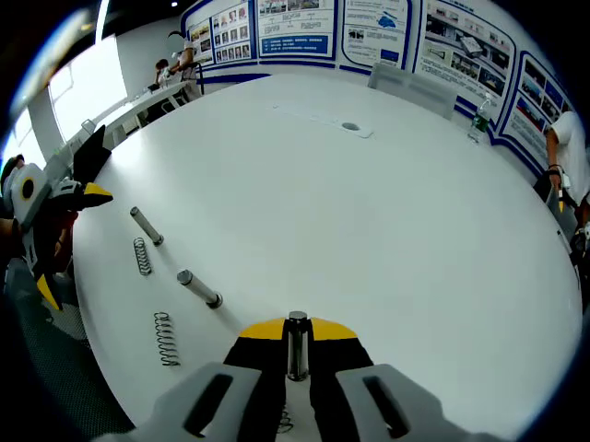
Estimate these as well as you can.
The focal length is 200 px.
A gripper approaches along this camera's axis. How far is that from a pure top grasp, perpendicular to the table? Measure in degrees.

39

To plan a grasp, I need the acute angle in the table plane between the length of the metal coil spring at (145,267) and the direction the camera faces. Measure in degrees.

40

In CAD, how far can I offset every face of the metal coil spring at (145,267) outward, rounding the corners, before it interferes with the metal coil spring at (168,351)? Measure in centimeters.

5

